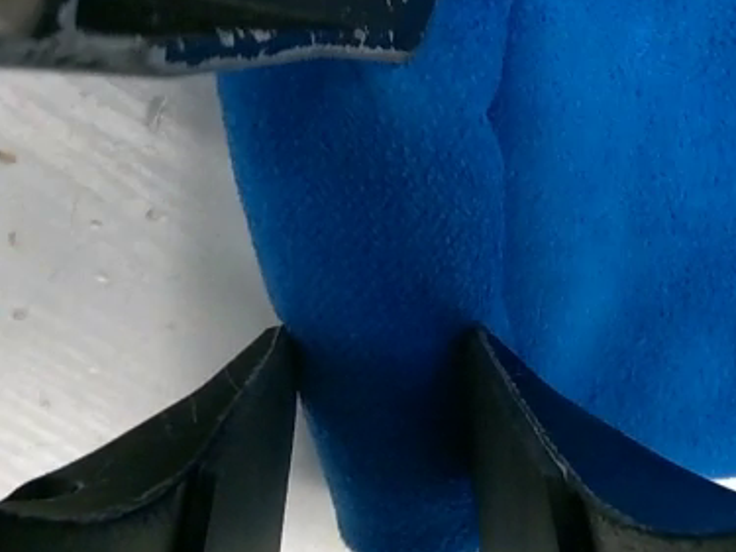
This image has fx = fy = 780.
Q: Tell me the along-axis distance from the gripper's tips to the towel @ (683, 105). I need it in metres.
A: Around 0.034 m forward.
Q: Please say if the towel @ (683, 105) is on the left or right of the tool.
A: Right.
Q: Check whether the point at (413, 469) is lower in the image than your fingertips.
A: Yes.
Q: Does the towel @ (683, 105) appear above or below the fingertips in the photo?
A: The towel @ (683, 105) appears above the fingertips in the photo.
